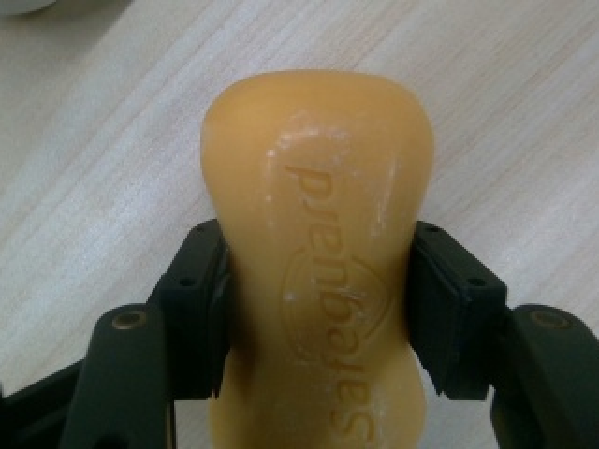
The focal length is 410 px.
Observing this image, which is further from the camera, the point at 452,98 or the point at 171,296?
the point at 452,98

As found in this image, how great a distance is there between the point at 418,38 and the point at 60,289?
0.390 ft

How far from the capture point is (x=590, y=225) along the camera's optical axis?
12.5 cm

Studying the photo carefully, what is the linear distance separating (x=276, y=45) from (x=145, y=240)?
63 millimetres

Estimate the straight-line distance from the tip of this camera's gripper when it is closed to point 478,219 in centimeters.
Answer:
5.0

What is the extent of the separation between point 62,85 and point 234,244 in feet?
0.216

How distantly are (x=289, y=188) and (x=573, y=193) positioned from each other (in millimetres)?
95

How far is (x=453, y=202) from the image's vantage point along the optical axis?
0.118 meters

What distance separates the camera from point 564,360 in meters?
0.061

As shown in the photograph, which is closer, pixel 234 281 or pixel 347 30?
pixel 234 281

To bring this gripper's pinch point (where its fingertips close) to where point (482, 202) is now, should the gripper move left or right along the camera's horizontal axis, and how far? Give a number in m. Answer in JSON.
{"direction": "right", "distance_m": 0.050}

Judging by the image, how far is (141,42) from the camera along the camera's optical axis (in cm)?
10.3

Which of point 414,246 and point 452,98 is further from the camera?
point 452,98

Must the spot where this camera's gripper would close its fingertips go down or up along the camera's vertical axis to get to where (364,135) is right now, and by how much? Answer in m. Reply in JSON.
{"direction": "up", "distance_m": 0.024}

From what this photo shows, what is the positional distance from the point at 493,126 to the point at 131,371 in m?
0.111

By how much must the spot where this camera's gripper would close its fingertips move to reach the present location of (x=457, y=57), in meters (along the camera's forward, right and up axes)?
(0.001, 0.041, 0.054)

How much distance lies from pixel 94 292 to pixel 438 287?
87 mm

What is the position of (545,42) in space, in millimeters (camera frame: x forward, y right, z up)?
(118, 69, 51)

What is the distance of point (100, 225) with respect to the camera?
0.346 ft

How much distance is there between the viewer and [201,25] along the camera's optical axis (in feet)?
0.343

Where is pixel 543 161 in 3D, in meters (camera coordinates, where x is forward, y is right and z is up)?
(0.121, 0.070, 0.018)

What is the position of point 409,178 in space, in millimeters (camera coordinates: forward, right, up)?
(82, 21, 9)

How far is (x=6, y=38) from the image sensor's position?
98mm

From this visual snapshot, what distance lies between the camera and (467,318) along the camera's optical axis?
0.234ft

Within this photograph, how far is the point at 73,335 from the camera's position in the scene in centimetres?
10.7
